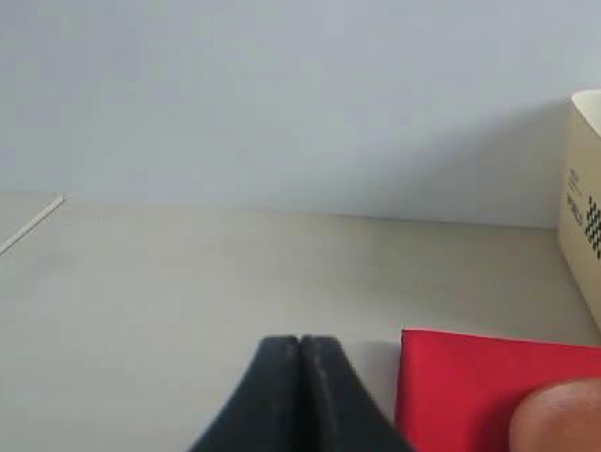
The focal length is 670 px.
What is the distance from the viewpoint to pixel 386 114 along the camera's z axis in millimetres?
666

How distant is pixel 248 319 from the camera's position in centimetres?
54.1

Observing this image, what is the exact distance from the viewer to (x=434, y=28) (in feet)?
2.043

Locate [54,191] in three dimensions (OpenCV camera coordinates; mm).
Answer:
(-277, -39, 759)

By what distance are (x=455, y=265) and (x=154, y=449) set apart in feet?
1.081

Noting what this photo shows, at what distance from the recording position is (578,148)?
0.590m

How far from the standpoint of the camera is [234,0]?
0.638 meters

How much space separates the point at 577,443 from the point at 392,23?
15.49 inches

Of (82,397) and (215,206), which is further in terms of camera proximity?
(215,206)

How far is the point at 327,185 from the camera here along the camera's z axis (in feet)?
2.327

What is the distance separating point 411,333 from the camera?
0.499 m

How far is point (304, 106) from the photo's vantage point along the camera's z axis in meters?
0.676

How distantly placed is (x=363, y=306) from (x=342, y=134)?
0.201m

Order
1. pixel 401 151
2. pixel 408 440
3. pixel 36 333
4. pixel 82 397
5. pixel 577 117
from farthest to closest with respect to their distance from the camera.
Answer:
1. pixel 401 151
2. pixel 577 117
3. pixel 36 333
4. pixel 82 397
5. pixel 408 440

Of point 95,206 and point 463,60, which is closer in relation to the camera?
point 463,60

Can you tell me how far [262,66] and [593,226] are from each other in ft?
1.108

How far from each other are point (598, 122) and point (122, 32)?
46.7 centimetres

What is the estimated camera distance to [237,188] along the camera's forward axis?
726 mm

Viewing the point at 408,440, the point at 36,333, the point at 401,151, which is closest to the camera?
the point at 408,440

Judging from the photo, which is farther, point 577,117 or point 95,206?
point 95,206

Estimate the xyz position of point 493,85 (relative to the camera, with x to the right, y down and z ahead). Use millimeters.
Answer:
(183, -133, 638)

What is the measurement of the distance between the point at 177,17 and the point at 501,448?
481 mm

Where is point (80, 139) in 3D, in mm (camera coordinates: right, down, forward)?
(-238, -94, 727)
